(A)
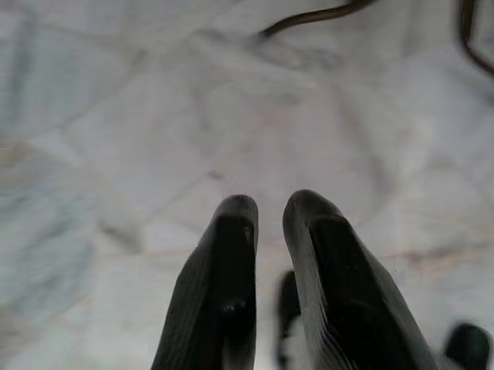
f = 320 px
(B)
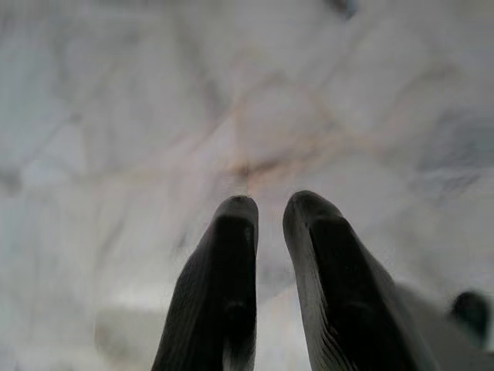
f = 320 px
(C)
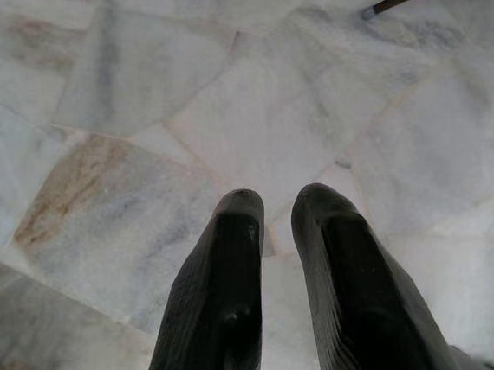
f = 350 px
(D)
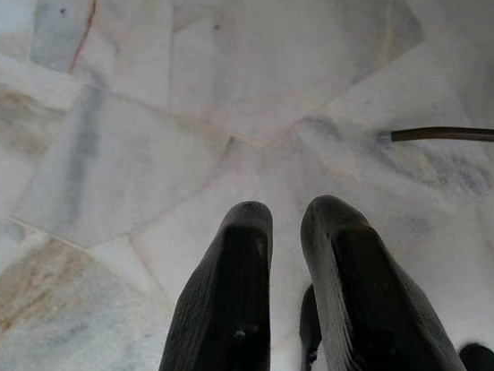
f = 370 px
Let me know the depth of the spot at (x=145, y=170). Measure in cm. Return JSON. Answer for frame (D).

{"result_cm": 74.2}

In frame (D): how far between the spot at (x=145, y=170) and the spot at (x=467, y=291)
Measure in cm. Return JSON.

{"result_cm": 65.4}

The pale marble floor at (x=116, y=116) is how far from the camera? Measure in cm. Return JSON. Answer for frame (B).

{"result_cm": 82.0}

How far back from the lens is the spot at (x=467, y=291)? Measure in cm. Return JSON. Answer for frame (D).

{"result_cm": 64.1}

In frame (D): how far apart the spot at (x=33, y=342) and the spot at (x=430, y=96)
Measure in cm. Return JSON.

{"result_cm": 92.1}

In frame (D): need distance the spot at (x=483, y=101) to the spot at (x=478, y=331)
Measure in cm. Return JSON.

{"result_cm": 47.5}

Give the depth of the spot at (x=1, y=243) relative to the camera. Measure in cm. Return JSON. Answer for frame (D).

{"result_cm": 72.1}

